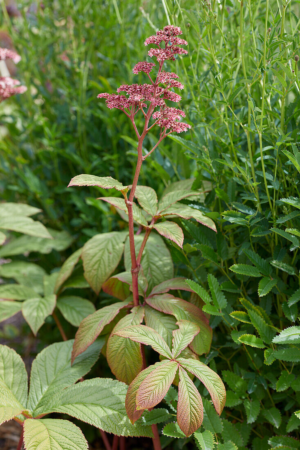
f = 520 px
the green leaf with red edge at x=125, y=349 real width = 2.6 inches
the serrated green leaflet at x=98, y=406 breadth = 3.6 inches
range to the serrated green leaflet at x=98, y=406 = 38.6 inches
camera-to-pink flower cluster at x=170, y=119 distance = 36.1 inches
